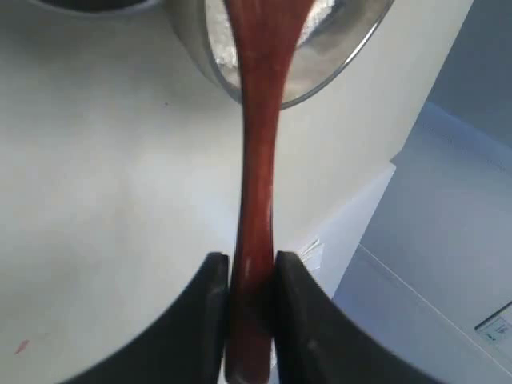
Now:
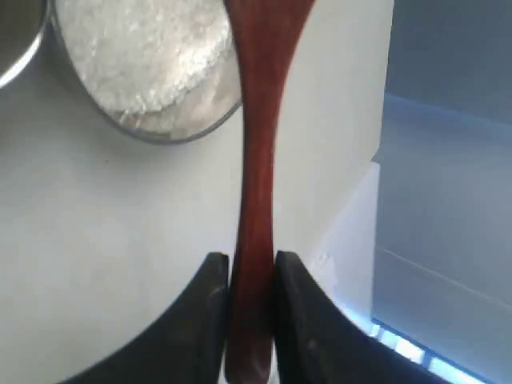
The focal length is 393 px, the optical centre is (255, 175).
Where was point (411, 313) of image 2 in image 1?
[369, 308]
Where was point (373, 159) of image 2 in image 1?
[391, 160]
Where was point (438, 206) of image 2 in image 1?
[429, 219]
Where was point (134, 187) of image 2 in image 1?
[181, 136]
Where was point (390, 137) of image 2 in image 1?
[407, 140]
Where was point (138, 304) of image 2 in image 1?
[149, 252]
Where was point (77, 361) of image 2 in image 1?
[78, 294]
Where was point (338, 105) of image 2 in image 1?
[384, 99]
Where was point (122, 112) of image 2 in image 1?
[214, 59]
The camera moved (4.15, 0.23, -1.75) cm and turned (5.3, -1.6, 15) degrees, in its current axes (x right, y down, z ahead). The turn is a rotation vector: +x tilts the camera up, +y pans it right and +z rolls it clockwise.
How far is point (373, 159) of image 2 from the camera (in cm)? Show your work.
Same point in image 1: (391, 160)
Lens distortion: small
Without the rotation = (391, 160) rotated by (-5.3, 1.6, -15) degrees = (399, 160)
Parallax in x = 399 - 373 = 26 px
Pixels from centre = 399 - 255 = 144 px
Depth = (focal length × move right - pixels from centre × move ahead) / parallax = (393 × 4.15 - 144 × (-1.75)) / 26 = (1630.95 - (-252)) / 26 = 1882.95 / 26 = 72.4 cm
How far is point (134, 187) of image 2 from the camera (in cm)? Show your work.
Same point in image 1: (181, 136)
Lens distortion: small
Without the rotation = (181, 136) rotated by (-5.3, 1.6, -15) degrees = (190, 191)
Parallax in x = 190 - 134 = 56 px
Pixels from centre = 190 - 255 = -65 px
Depth = (focal length × move right - pixels from centre × move ahead) / parallax = (393 × 4.15 - (-65) × (-1.75)) / 56 = (1630.95 - 113.75) / 56 = 1517.2 / 56 = 27.1 cm
